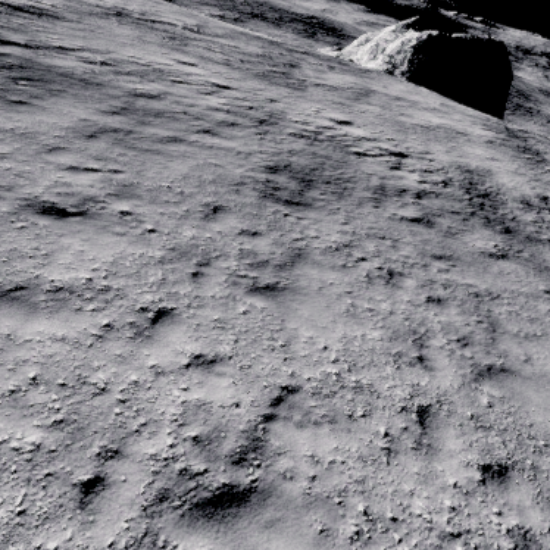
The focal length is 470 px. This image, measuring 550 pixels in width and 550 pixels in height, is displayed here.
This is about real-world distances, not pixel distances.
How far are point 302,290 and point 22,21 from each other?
1845cm

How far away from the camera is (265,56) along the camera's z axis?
2810 centimetres

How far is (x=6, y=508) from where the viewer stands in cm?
438

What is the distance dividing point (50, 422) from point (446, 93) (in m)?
42.5

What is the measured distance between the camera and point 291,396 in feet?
22.6

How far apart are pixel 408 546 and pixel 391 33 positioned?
52.3 m

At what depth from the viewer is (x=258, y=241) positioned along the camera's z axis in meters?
10.1

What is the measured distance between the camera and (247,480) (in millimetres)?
5601

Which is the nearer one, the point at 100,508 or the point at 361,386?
the point at 100,508

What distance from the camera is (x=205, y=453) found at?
222 inches

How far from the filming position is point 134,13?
27031mm

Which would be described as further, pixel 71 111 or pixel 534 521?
pixel 71 111

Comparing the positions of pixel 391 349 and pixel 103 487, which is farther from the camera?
pixel 391 349

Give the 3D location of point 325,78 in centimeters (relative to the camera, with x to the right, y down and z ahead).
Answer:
(302, -1197, 2795)

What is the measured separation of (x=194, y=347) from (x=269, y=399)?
4.14 feet

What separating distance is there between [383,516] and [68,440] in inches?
143

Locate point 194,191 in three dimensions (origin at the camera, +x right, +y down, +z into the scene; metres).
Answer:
(-1.94, -2.01, 10.94)

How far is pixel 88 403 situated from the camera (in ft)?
18.2

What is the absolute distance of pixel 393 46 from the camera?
41.8 metres

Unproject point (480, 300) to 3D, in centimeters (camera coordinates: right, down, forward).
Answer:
(445, 48, 1132)

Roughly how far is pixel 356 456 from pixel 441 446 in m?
1.44

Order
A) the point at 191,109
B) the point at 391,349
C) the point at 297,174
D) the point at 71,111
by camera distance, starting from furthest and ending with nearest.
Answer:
the point at 191,109 → the point at 297,174 → the point at 71,111 → the point at 391,349

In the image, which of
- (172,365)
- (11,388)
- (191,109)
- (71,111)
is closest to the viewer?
(11,388)
